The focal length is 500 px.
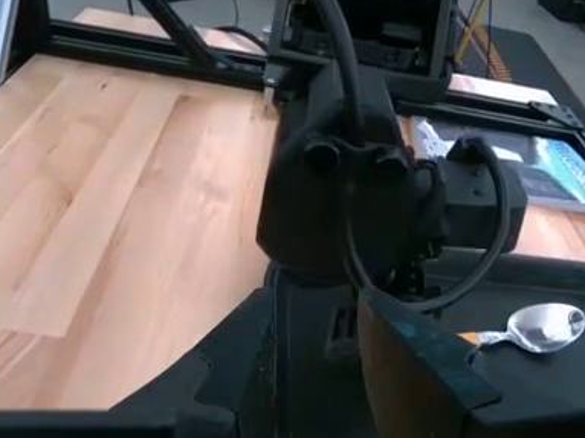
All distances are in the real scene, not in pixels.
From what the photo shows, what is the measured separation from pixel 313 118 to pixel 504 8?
4.737 metres

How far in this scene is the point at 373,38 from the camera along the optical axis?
0.744 ft

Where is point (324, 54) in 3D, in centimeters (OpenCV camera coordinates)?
(1.4, -7.2, 21.8)

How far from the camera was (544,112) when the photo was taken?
71.6cm

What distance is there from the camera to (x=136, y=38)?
663mm

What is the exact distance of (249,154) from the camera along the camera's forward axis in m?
0.536

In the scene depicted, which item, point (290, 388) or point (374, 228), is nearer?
point (374, 228)

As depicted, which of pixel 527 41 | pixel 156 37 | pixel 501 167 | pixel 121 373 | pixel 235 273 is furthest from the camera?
pixel 527 41

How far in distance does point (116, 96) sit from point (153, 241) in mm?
248

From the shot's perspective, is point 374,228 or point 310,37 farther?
point 310,37

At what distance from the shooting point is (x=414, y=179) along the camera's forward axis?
189 millimetres

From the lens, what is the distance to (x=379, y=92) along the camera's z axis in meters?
0.187

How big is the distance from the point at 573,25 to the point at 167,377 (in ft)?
16.605

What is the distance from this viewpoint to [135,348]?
33.4 centimetres

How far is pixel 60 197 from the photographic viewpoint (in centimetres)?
43.2

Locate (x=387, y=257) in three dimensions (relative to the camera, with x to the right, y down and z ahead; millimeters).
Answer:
(39, 16, 204)

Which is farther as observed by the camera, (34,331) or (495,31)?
(495,31)

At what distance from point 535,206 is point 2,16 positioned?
25.14 inches

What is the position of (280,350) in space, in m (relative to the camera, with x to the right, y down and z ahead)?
(-0.009, 0.094, 0.354)

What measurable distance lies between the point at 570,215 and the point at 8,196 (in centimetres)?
57.4

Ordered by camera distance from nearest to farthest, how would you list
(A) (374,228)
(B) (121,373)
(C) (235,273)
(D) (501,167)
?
(A) (374,228) < (D) (501,167) < (B) (121,373) < (C) (235,273)

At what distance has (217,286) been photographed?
1.280 feet

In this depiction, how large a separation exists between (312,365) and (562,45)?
13.833 feet
